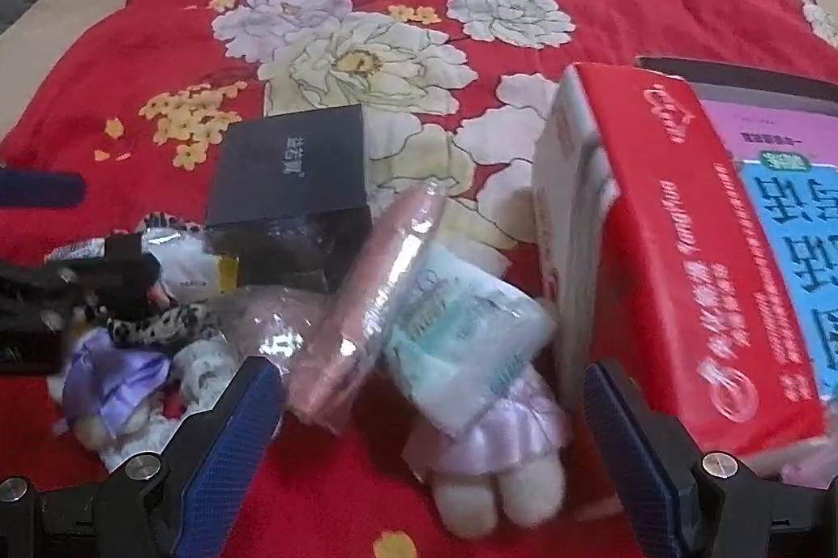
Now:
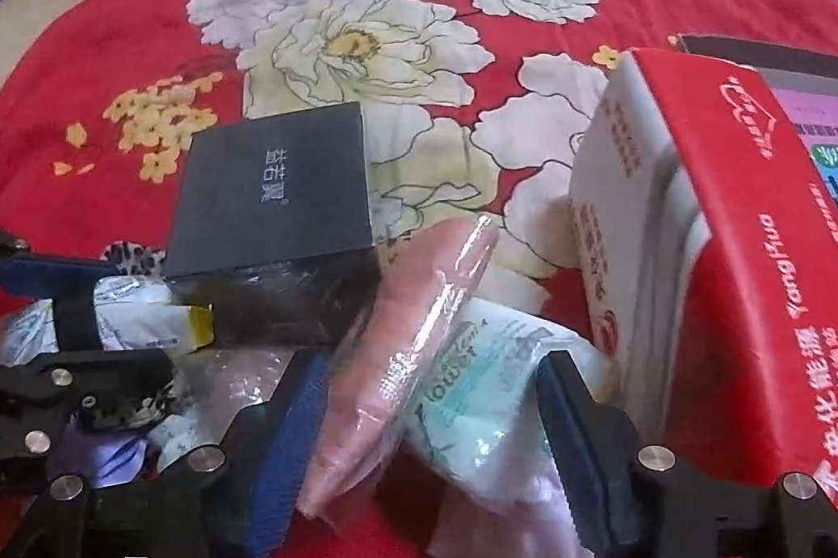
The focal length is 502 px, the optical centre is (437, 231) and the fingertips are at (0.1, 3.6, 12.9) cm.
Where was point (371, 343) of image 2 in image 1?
[354, 288]
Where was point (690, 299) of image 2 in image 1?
[602, 251]
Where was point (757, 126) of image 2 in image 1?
[673, 120]
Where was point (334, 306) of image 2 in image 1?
[334, 259]
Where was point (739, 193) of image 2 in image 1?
[647, 170]
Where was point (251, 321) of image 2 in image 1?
[269, 270]
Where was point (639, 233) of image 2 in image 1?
[570, 204]
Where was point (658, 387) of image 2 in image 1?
[584, 324]
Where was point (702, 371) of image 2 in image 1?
[611, 301]
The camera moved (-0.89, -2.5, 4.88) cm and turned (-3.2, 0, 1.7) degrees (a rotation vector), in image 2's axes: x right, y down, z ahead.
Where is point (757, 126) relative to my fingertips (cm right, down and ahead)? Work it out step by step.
Same point in image 1: (673, 120)
Lens distortion: too large to triangulate
Estimated depth ≈ 14.1 cm
Right of the camera ≈ 10.8 cm
Down from the camera ≈ -3.5 cm
Offset = (right, down, depth) - fingertips = (10.8, -3.5, 14.1) - (0.1, 3.6, 12.9) = (10.7, -7.1, 1.2) cm
Is that point where the fingertips would close? no
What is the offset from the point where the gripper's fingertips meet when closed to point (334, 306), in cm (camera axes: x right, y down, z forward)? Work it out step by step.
Same point in image 1: (334, 259)
Lens distortion: small
With the camera's turn undone = (334, 259) rotated by (3.2, 0, -1.7) degrees = (335, 234)
Disparity in y = 234 - 306 = -72 px
Pixels from centre = 234 - 231 = 3 px
Depth = (focal length · move down - pixels from centre · move ahead) / disparity = (502 · (-2.5) - 3 · 4.88) / (-72) = (-1255 - 14.64) / (-72) = -1269.64 / (-72) = 17.6 cm
Right of the camera = (x - centre x) · depth / focal length = (334 - 437) · 17.6 / 502 = -3.6 cm
Down from the camera = (y - centre y) · depth / focal length = (306 - 231) · 17.6 / 502 = 2.6 cm
Offset = (right, down, depth) - fingertips = (-3.6, 2.6, 17.6) - (0.1, 3.6, 12.9) = (-3.7, -1.0, 4.7) cm
Is that point where the fingertips would close? no
